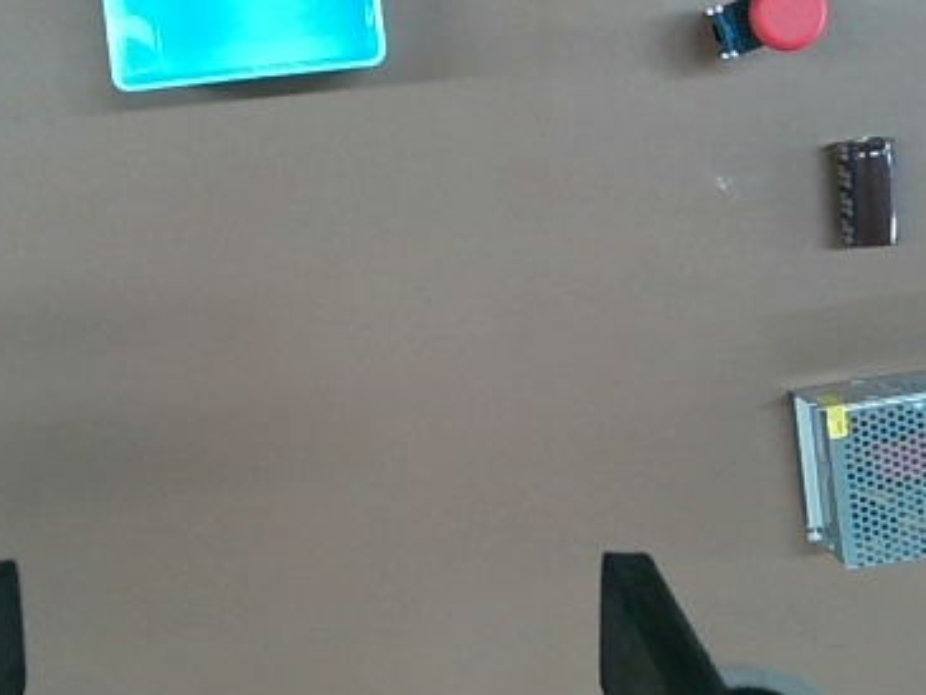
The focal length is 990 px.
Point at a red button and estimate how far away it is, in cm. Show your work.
Pixel: (790, 6)
Opposite edges: (749, 12), (828, 12)
Size in the image = 828 − 749 = 79 px
Real size ≈ 4.0 cm
Depth = focal length × real size / size in the image = 990 × 4.0 / 79 = 50.1 cm
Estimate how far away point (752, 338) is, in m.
0.590
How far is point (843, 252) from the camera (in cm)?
58.3
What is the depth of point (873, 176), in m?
0.560
